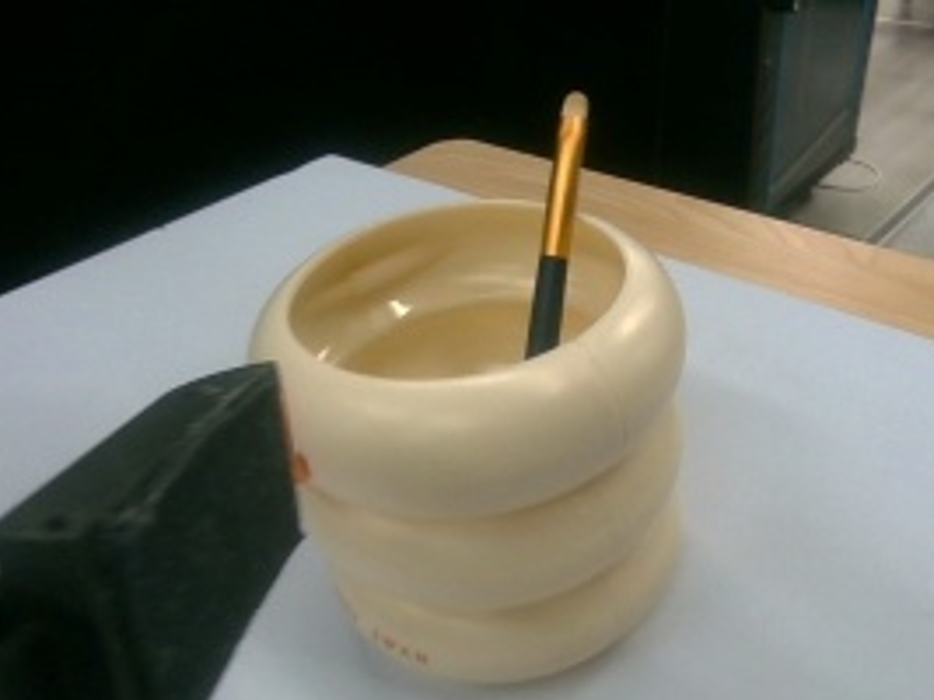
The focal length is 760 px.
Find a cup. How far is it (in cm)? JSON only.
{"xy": [487, 460], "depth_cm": 14.7}
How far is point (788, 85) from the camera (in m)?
1.58
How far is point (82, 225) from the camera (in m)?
1.00
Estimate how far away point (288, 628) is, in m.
0.23
